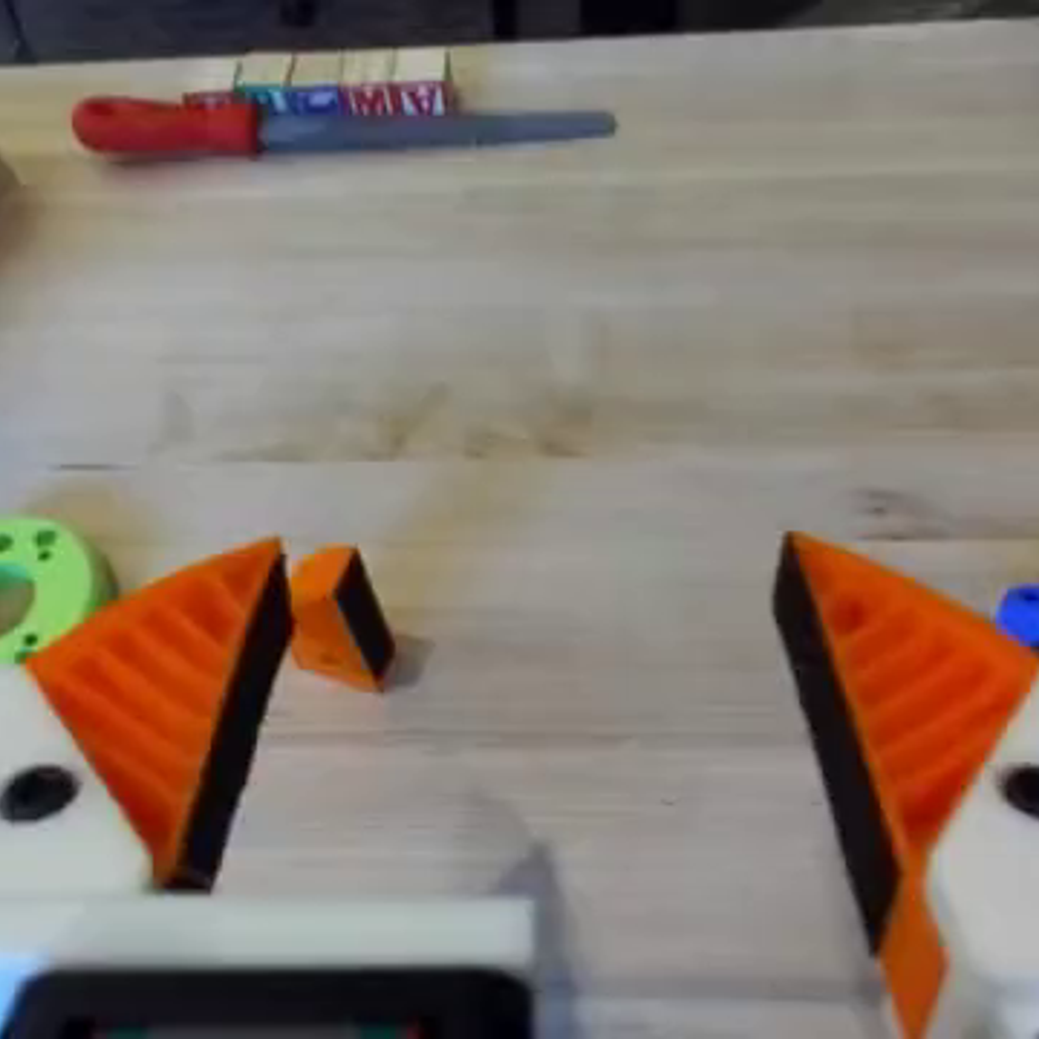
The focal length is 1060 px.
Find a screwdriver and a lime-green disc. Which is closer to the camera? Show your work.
Screwdriver: pixel (131, 128), depth ≈ 59.4 cm
Lime-green disc: pixel (15, 581), depth ≈ 45.9 cm
Compare the depths: 45.9 < 59.4
Answer: lime-green disc
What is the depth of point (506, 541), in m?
0.461
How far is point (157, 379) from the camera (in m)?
0.525
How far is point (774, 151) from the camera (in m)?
0.582
